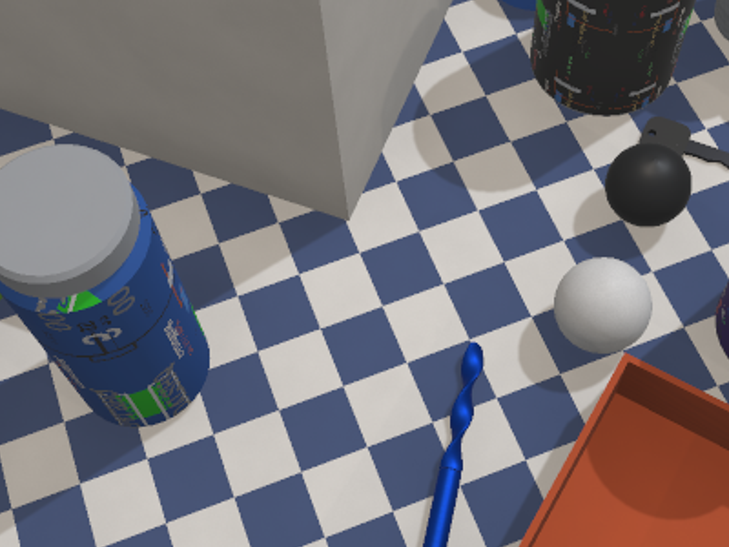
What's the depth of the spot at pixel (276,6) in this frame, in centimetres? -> 41.2
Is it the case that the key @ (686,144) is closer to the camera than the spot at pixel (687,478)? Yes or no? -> No
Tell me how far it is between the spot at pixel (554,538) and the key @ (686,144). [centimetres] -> 21.1
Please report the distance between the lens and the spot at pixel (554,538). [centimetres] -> 45.7
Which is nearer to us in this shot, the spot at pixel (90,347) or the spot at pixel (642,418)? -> spot at pixel (90,347)
